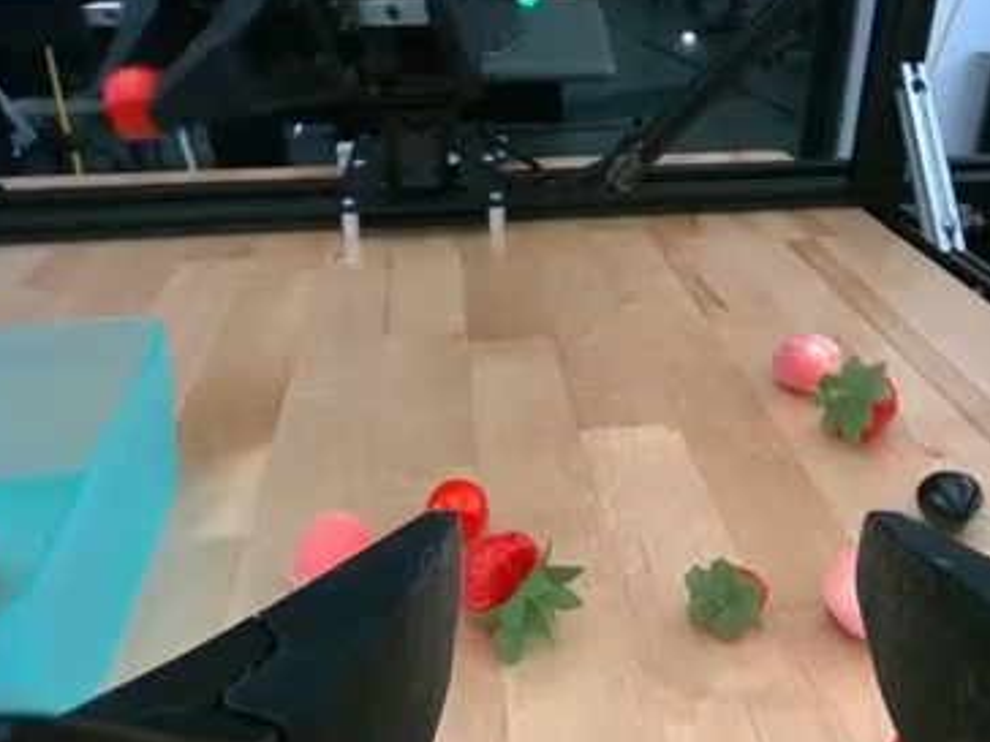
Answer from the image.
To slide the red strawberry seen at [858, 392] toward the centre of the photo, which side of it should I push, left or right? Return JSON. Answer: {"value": "right"}
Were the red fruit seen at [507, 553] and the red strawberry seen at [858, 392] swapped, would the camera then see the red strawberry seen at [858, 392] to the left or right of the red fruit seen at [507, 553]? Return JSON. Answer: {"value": "left"}
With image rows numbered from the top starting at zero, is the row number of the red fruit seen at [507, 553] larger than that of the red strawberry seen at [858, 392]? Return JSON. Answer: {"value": "yes"}
